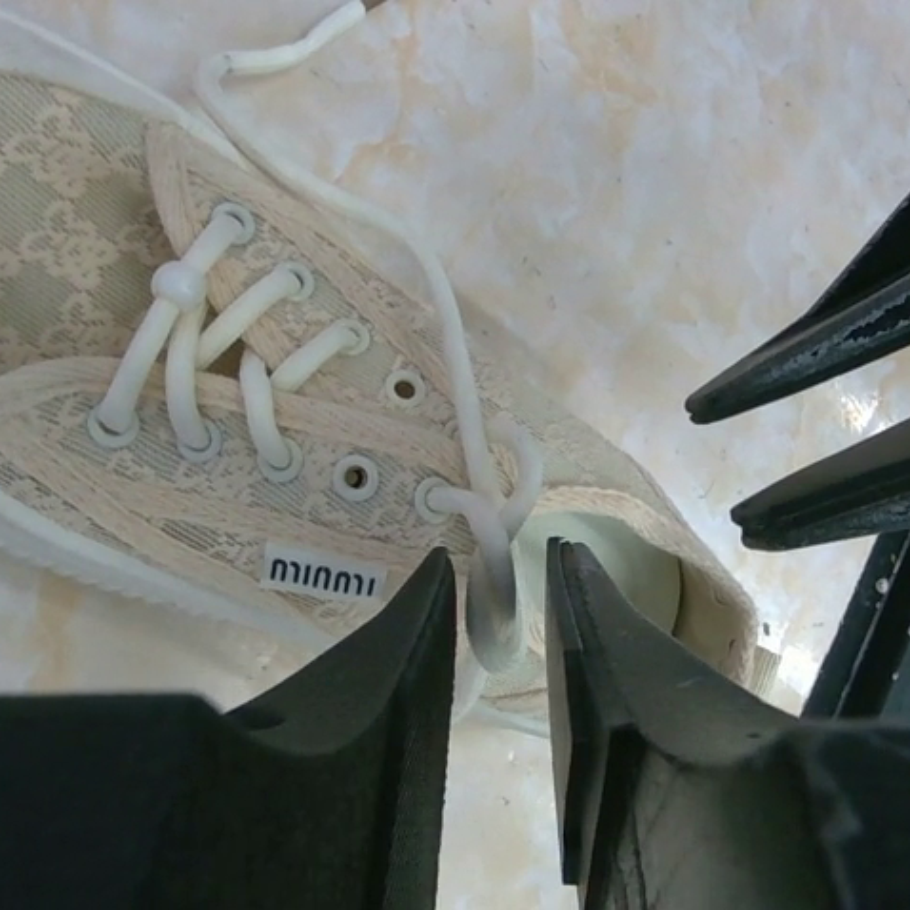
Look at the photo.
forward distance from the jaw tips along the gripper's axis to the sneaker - 4.7 cm.
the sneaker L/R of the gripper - Left.
